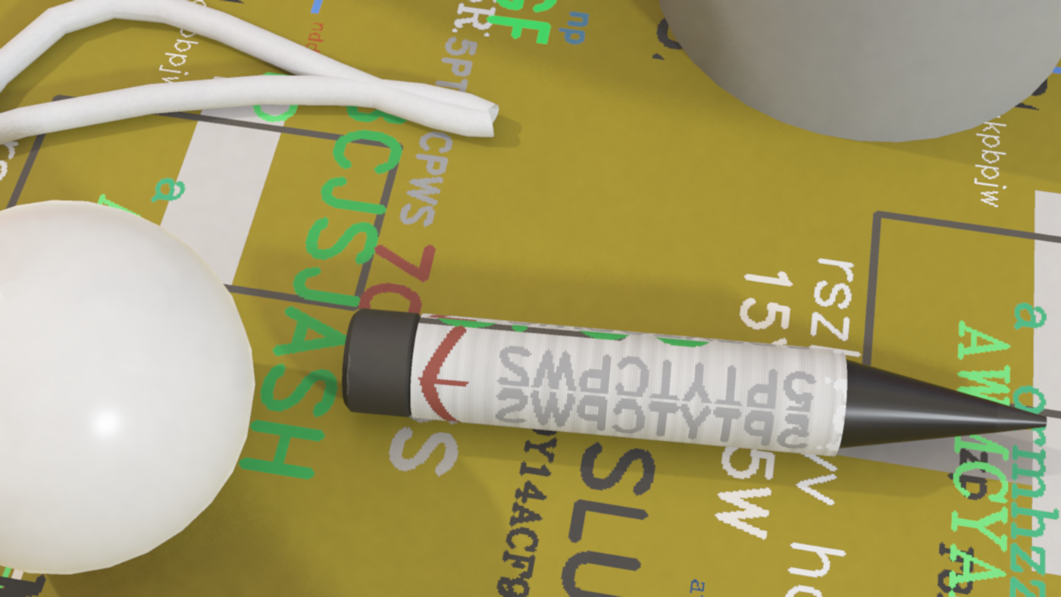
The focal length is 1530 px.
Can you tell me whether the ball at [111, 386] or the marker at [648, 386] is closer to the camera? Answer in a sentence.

When the ball at [111, 386] and the marker at [648, 386] are compared by distance to the camera, the closer is the ball.

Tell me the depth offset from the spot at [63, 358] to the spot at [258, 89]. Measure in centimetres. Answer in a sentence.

The depth of the spot at [258, 89] minus the depth of the spot at [63, 358] comes out to 8.6 cm.

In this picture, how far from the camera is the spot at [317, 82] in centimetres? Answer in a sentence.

Measured from the camera, the spot at [317, 82] is 29.4 cm away.

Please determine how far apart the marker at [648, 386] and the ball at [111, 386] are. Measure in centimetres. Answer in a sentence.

The 3D distance between the marker at [648, 386] and the ball at [111, 386] comes to 8.5 cm.

